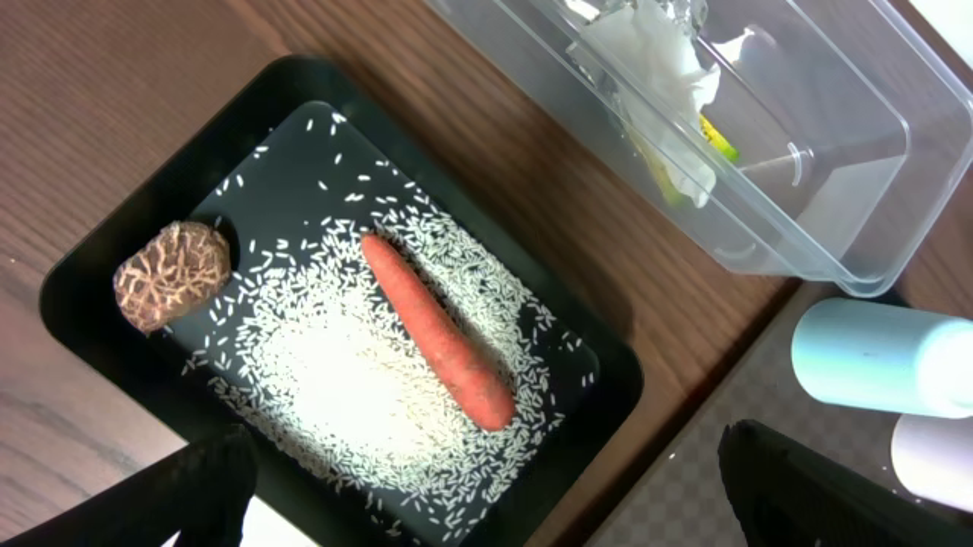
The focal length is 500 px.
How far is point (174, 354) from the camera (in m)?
0.27
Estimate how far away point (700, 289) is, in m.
0.34
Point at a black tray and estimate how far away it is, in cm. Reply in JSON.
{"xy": [298, 81], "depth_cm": 27.0}
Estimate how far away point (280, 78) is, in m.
0.26
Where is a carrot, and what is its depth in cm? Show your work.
Position in the image: (464, 371)
Opposite edges: (363, 236), (505, 426)
Span in the image = √((505 − 363)² + (426 − 236)²) = 237 px
Physical span ≈ 13.6 cm
Distance = focal length × physical span / span in the image = 500 × 13.6 / 237 = 28.7 cm
